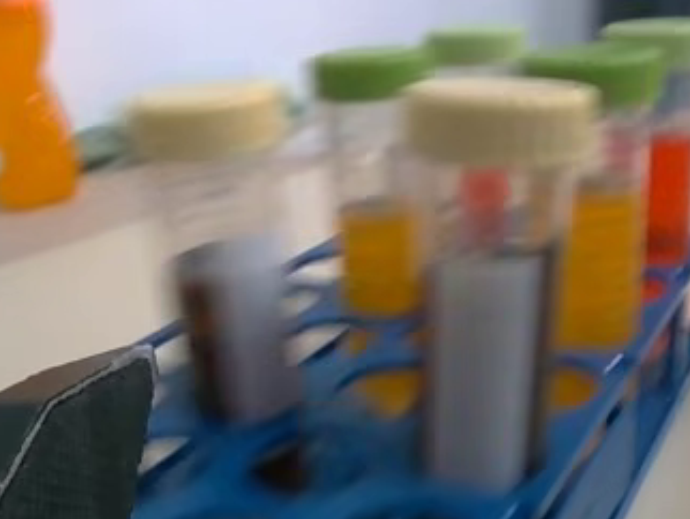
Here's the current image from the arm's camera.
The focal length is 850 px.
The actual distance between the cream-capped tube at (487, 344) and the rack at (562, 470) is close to 3.6cm.
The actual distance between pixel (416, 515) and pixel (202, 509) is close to 4.2cm.
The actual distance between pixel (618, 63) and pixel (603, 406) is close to 7.9cm.
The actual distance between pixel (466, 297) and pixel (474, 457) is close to 3.3cm.
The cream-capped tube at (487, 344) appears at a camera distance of 15.5cm.
